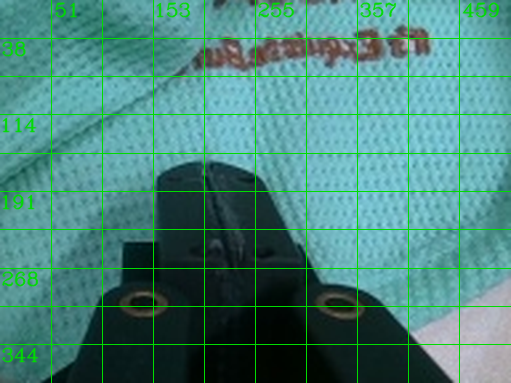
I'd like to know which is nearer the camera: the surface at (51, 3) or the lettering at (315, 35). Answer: surface at (51, 3)
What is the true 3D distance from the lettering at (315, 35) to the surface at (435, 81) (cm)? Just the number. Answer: 2.6
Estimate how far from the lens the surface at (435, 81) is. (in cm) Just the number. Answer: 12.4
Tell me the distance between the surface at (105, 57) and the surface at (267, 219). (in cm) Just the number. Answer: 4.0
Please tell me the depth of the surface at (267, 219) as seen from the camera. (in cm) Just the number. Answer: 8.6
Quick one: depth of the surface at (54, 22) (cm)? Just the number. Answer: 9.2
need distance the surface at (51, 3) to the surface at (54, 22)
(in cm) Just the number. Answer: 0.3
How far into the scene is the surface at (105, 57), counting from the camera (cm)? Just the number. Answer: 9.7
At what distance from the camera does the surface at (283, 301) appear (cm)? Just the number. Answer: 7.7
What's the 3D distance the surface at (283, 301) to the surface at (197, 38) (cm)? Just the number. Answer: 5.1
